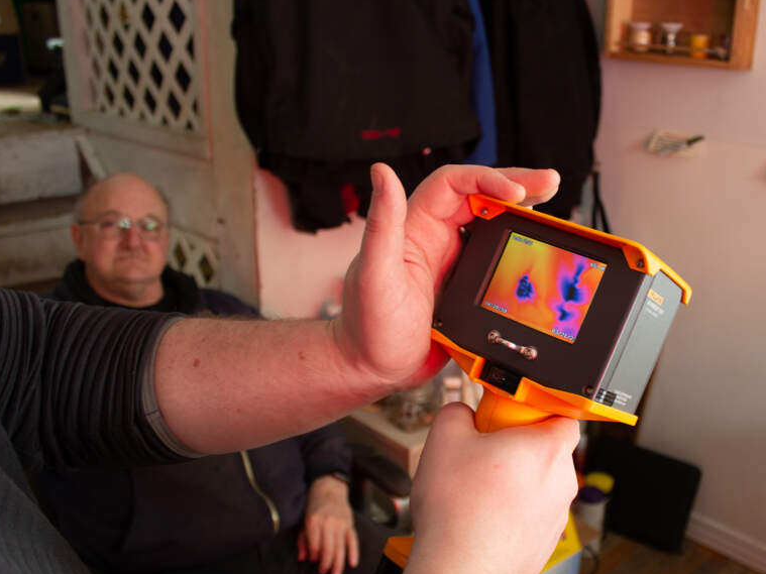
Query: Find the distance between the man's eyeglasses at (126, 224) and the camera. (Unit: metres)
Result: Estimated at 1.755m.
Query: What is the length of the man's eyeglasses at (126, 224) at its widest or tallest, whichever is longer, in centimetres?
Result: Approximately 14.0cm.
